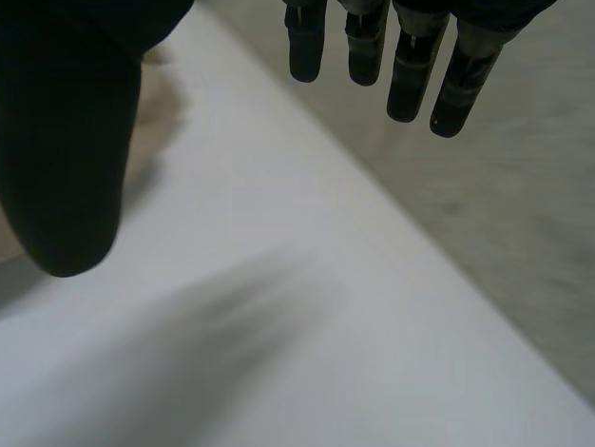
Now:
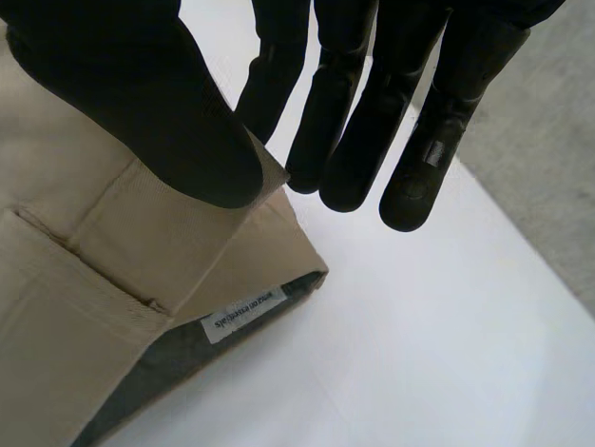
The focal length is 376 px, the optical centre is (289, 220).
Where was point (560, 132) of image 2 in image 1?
[530, 224]
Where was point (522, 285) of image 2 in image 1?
[516, 381]
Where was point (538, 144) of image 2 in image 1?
[511, 235]
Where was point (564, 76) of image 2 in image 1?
[526, 175]
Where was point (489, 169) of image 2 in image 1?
[468, 258]
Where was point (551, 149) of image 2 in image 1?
[524, 240]
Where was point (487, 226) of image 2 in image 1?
[473, 319]
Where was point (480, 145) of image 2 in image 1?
[457, 236]
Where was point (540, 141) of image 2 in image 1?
[513, 232]
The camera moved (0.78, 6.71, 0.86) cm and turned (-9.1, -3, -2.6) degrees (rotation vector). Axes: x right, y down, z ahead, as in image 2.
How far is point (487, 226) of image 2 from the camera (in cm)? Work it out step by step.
Same point in image 1: (473, 319)
Lens distortion: small
With the camera's turn undone = (473, 319) rotated by (9.1, 3, 2.6) degrees = (489, 268)
Parallax in y = 268 - 226 = 42 px
Pixels from centre = 268 - 220 = 48 px
Depth = (focal length * move down - pixels from centre * move ahead) / parallax = (376 * 6.71 - 48 * 0.86) / 42 = (2522.96 - 41.28) / 42 = 2481.68 / 42 = 59.1 cm
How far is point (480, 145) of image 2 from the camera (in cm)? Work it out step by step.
Same point in image 1: (457, 236)
Lens distortion: small
With the camera's turn undone = (457, 236) rotated by (9.1, 3, 2.6) degrees = (482, 184)
Parallax in y = 184 - 145 = 39 px
Pixels from centre = 184 - 220 = -36 px
Depth = (focal length * move down - pixels from centre * move ahead) / parallax = (376 * 6.71 - (-36) * 0.86) / 39 = (2522.96 - (-30.96)) / 39 = 2553.92 / 39 = 65.5 cm
